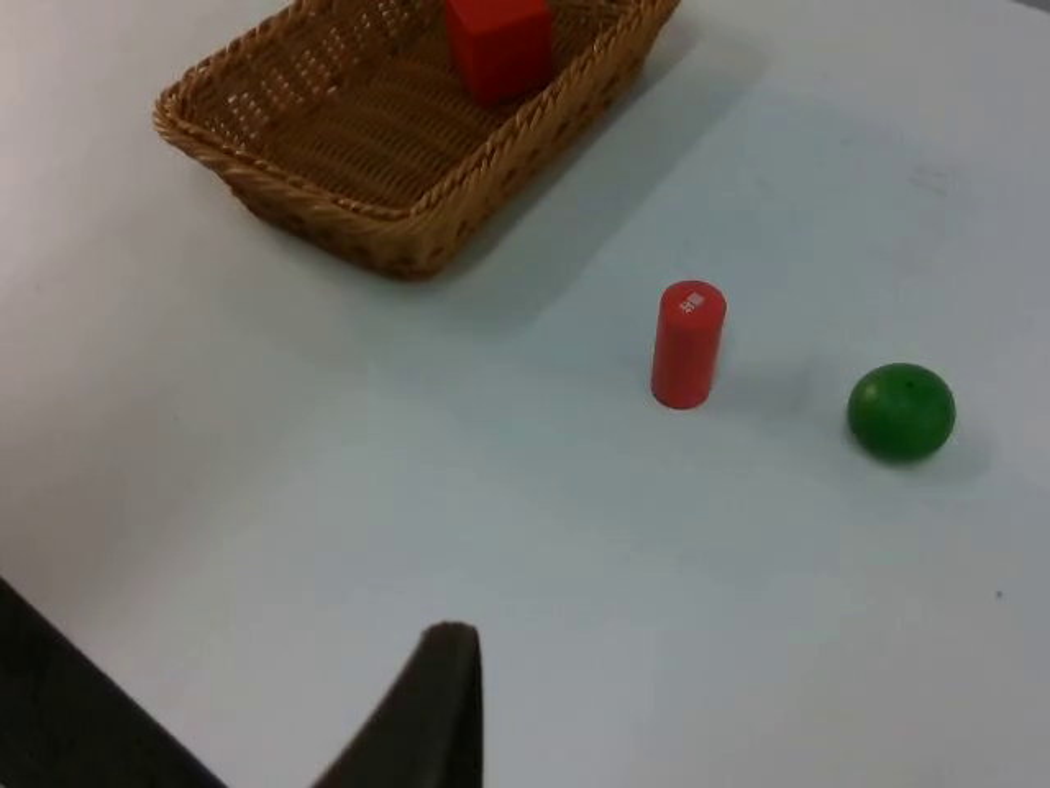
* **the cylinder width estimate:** 27 millimeters
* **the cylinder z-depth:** 436 millimeters
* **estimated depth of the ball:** 423 millimeters
